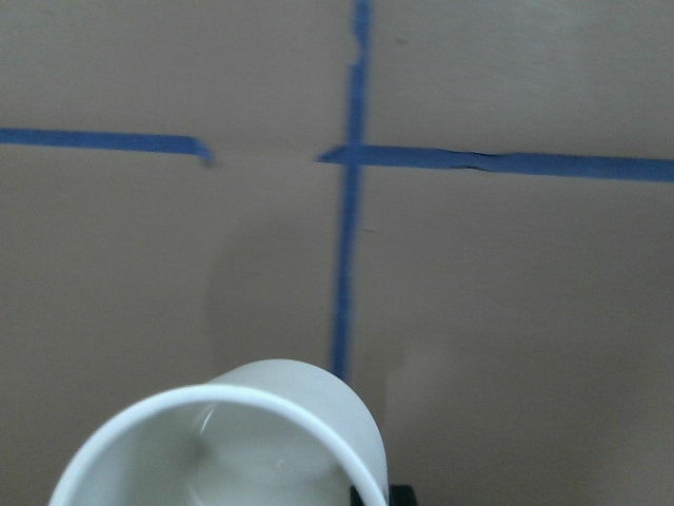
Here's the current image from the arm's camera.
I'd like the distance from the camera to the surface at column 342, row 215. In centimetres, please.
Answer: About 24.8 centimetres.
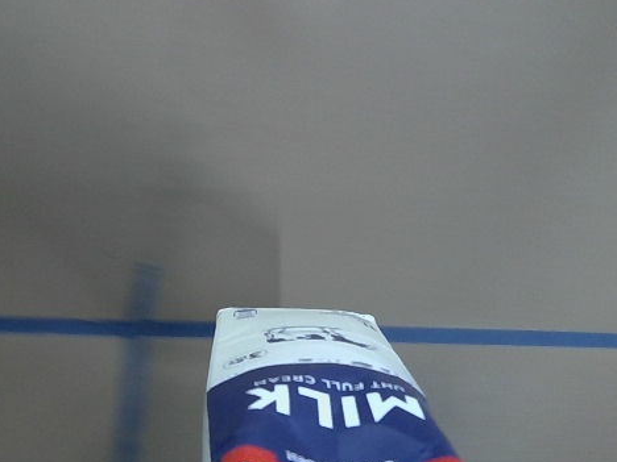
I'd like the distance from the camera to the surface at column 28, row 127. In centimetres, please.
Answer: About 32.9 centimetres.
